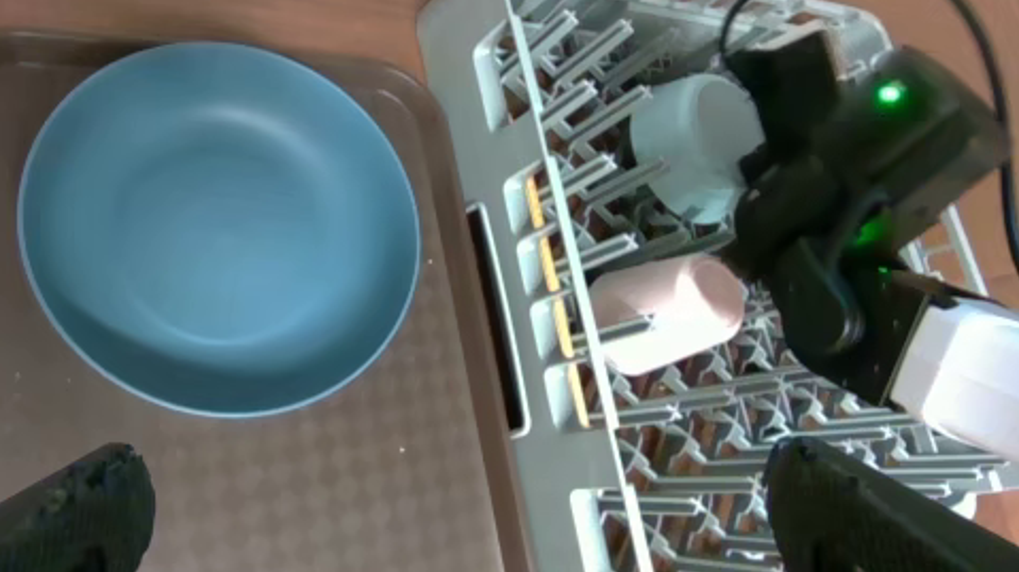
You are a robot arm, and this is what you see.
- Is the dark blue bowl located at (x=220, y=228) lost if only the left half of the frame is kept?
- no
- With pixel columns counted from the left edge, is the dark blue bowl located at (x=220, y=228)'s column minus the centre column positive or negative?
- negative
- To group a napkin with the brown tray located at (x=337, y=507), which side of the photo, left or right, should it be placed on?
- left
